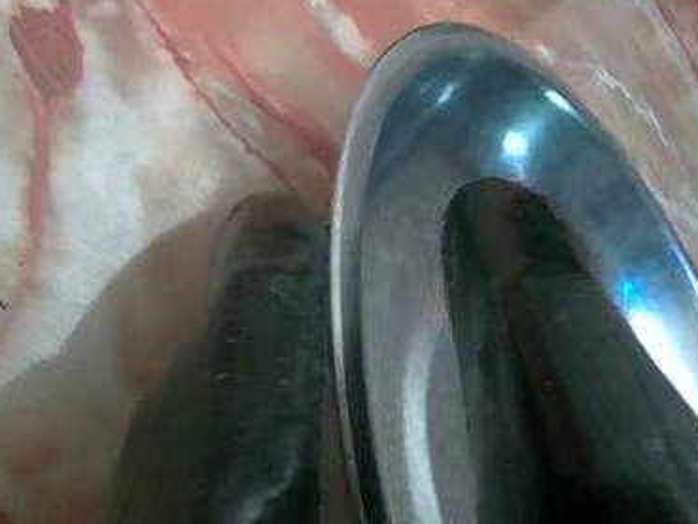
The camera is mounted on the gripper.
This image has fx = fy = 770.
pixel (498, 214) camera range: 9 centimetres
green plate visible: No
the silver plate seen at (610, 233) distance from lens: 22 centimetres
